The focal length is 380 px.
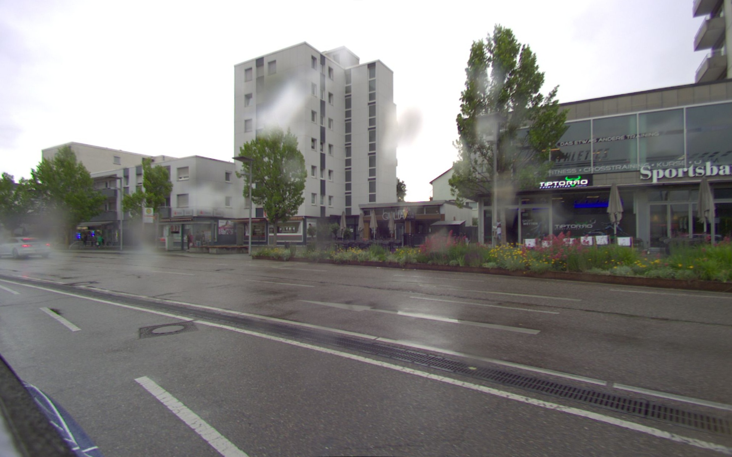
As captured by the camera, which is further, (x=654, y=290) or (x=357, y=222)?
(x=357, y=222)

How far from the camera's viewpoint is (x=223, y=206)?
41.4 metres

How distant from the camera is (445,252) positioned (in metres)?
13.6

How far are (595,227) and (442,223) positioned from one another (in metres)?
14.7

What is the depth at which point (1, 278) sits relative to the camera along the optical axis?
13.8 meters

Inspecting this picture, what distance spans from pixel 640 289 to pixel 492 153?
37.8ft

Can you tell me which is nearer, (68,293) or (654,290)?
(654,290)

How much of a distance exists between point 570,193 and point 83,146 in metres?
64.4

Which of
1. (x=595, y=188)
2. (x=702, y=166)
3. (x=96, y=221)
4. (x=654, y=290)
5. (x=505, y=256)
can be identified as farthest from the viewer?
(x=96, y=221)

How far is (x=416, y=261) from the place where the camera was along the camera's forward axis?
14.4 metres

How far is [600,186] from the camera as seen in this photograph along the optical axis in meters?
18.6

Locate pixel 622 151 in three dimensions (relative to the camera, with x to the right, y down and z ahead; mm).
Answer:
(13267, -3714, 19260)

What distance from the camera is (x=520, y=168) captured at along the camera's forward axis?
1756cm

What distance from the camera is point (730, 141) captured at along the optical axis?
17252 mm

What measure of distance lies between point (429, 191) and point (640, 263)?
59.6m

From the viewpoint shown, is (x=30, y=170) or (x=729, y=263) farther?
(x=30, y=170)

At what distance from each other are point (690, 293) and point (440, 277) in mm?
5622

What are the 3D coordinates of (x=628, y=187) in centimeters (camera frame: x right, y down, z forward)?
(1354, -194, 1917)

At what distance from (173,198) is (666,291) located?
137ft

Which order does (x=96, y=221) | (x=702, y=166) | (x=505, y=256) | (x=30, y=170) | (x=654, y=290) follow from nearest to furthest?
(x=654, y=290) < (x=505, y=256) < (x=702, y=166) < (x=30, y=170) < (x=96, y=221)

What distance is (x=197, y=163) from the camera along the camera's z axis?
38.7 metres

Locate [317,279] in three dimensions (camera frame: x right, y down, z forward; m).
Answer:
(-1.29, 1.55, 11.49)

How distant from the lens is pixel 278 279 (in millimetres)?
11864
